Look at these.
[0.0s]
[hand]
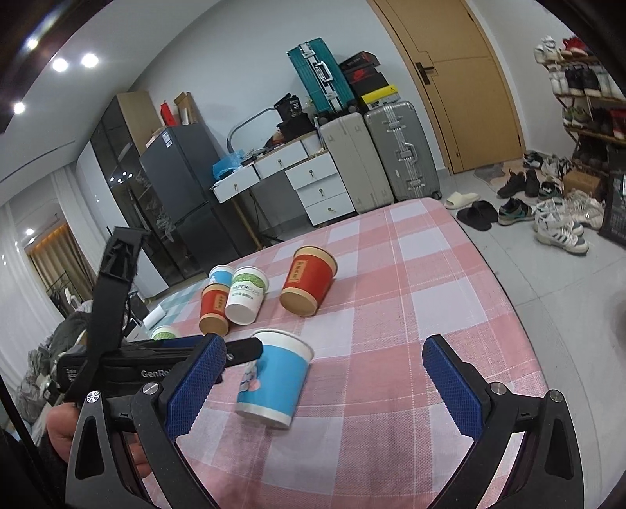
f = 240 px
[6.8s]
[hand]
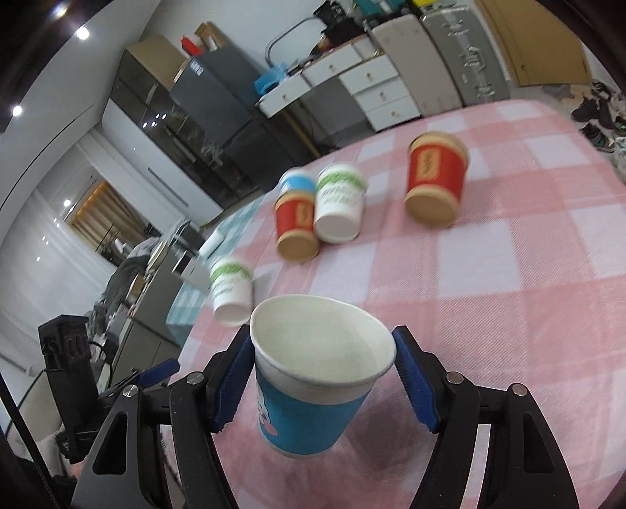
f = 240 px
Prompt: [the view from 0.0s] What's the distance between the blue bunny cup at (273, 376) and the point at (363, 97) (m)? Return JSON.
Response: {"estimate_m": 1.76}

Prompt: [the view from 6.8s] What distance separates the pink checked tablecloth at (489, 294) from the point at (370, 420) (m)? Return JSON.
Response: {"estimate_m": 0.13}

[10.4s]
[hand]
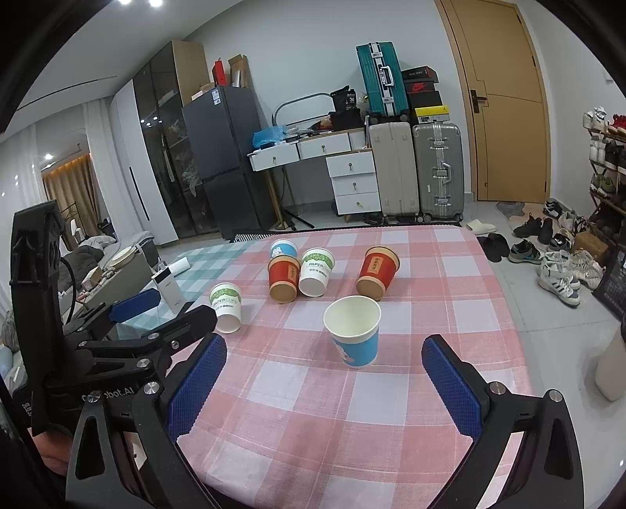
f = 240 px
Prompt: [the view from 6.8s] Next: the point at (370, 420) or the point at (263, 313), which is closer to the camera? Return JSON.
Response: {"estimate": "point at (263, 313)"}

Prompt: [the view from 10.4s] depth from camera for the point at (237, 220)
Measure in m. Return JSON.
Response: {"estimate_m": 2.14}

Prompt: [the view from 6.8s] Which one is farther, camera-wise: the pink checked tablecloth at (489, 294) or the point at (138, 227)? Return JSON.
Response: {"estimate": "point at (138, 227)"}

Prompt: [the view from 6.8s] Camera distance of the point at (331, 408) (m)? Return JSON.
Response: {"estimate_m": 0.09}

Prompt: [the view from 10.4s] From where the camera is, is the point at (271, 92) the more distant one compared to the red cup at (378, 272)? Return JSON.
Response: {"estimate": true}

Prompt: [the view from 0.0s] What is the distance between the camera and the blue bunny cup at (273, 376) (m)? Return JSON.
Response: {"estimate_m": 0.20}

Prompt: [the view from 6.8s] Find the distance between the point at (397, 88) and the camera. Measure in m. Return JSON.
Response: {"estimate_m": 1.13}

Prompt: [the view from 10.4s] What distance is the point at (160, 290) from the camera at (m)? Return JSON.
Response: {"estimate_m": 0.64}

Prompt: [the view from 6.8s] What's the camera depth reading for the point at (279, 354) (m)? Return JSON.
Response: {"estimate_m": 0.09}

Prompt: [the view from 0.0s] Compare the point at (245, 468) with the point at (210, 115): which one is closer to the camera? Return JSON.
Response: {"estimate": "point at (245, 468)"}

